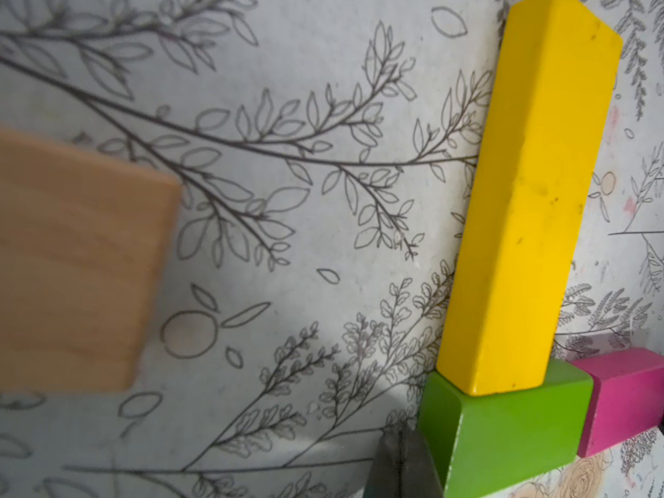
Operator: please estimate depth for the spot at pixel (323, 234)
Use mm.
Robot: Depth: 76 mm.
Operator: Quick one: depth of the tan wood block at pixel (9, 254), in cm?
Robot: It's 4.9 cm away.
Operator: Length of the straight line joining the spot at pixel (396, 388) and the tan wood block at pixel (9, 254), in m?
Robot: I get 0.077 m.
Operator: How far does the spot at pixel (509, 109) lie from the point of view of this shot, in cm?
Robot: Roughly 7.7 cm.
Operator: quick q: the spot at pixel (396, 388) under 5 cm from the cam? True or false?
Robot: false
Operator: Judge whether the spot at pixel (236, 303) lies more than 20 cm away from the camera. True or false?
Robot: false
